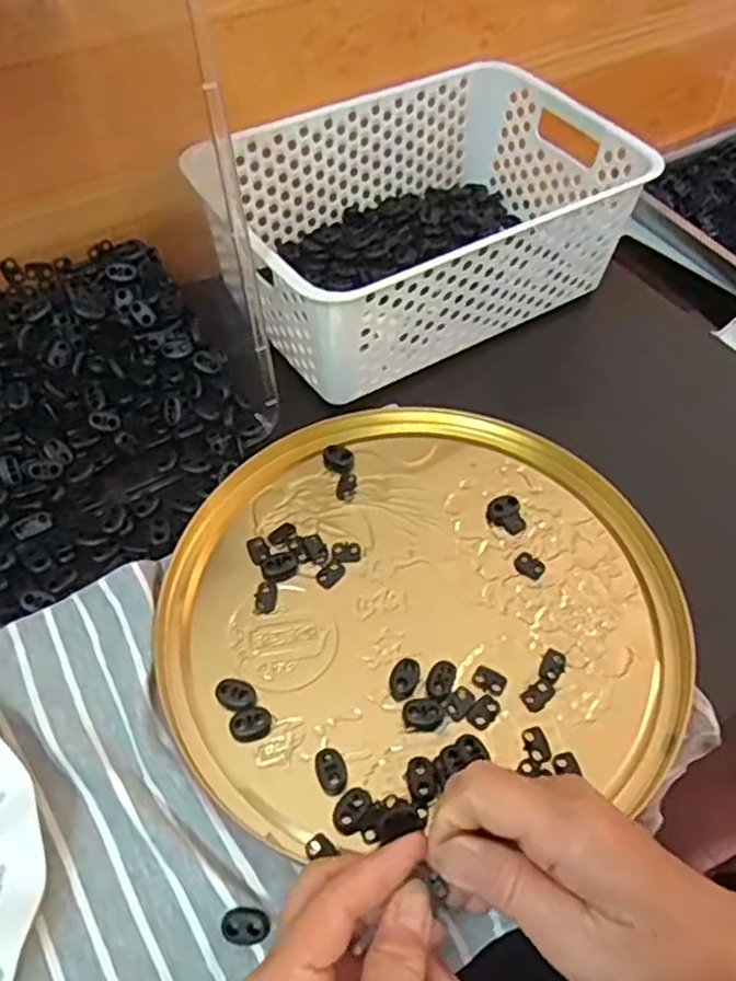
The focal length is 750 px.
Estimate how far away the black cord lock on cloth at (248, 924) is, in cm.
34.3
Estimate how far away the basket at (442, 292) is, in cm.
58.4
